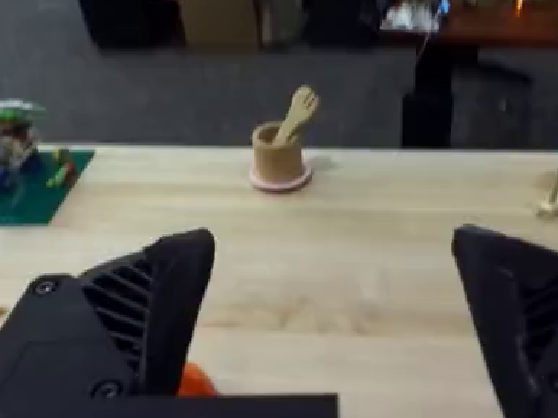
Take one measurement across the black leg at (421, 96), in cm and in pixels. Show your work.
Physical size: about 13.3 cm
Edge pixels: (405, 96), (451, 96)
Size in the image = 451 - 405 = 46 px
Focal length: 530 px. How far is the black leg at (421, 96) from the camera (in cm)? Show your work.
Distance = focal length * physical size / size in the image = 530 * 13.3 / 46 = 153.2 cm
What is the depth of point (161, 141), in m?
2.486
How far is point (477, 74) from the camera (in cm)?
278.5
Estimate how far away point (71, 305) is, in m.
0.132
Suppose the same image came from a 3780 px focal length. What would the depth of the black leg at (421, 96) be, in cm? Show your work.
Distance = focal length * physical size / size in the image = 3780 * 13.3 / 46 = 1092.9 cm
